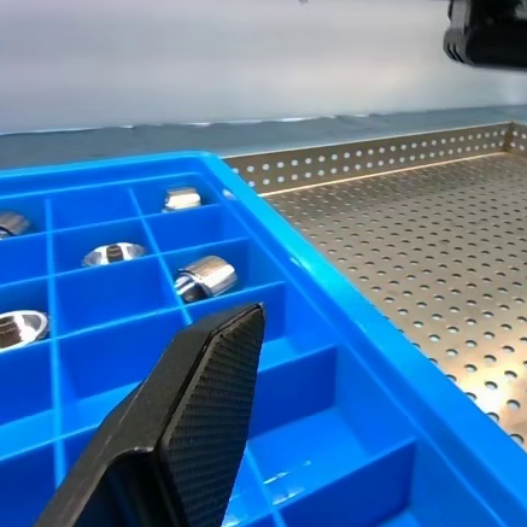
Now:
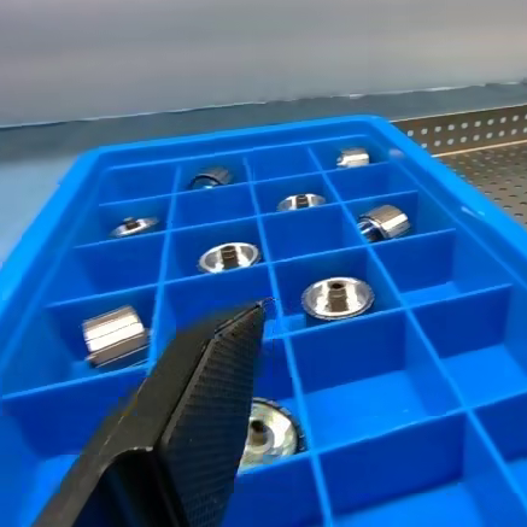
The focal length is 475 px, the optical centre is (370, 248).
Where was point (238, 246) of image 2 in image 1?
[19, 316]
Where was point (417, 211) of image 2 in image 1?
[248, 261]
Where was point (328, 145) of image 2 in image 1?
[152, 184]
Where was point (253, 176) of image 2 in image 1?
[54, 224]
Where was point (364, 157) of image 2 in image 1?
[195, 198]
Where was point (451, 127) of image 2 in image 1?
[295, 162]
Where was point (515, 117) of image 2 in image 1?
[358, 152]
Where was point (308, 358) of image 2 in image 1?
hidden
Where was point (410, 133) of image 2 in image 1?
[250, 169]
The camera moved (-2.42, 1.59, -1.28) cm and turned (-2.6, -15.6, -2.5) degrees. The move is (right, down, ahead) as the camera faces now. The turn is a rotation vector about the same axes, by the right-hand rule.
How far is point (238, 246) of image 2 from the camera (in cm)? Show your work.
Match in image 1: (19, 316)
Lens distortion: too large to triangulate
Depth by eye ≈ 27.0 cm
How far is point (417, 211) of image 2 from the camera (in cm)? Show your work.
Match in image 1: (248, 261)
Lens distortion: small
Without the rotation = (248, 261) rotated by (2.6, 15.6, 2.5) degrees = (380, 237)
Disparity in x = 380 − 417 = -37 px
Pixels from centre = 380 − 370 = 10 px
Depth = (focal length × move right − pixels from centre × move ahead) ÷ disparity = (475 × (-2.42) − 10 × (-1.28)) ÷ (-37) = (-1149.5 − (-12.8)) ÷ (-37) = -1136.7 ÷ (-37) = 30.7 cm
